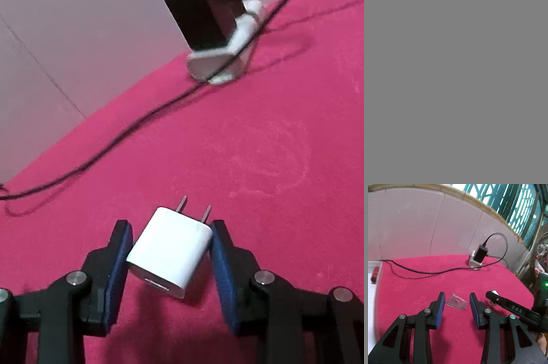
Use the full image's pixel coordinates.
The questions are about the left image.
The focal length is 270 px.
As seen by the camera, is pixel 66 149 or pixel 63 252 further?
pixel 66 149

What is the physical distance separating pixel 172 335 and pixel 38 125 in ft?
1.016

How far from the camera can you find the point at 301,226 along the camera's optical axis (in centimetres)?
12.6

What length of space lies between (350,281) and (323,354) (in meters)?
0.052

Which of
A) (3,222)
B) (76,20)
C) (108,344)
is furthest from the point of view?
(3,222)

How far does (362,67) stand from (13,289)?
354 millimetres

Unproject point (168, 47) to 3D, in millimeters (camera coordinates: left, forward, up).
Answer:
(16, 301, 165)

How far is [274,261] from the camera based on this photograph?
0.123 meters

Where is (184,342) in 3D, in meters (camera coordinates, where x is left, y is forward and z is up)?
(-0.002, 0.118, -0.081)

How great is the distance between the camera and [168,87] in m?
0.273

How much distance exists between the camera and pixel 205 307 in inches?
4.94

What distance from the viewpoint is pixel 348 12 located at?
0.657 ft

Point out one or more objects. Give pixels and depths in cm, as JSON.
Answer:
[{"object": "white USB wall charger", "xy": [173, 252], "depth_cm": 10.1}, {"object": "pink cloth", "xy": [346, 168], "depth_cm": 12.8}]

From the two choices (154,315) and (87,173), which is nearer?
(154,315)

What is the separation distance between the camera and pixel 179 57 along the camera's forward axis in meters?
0.308

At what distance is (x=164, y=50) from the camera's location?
302 millimetres

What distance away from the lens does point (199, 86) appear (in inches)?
8.93

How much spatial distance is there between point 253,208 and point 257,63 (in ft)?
0.483
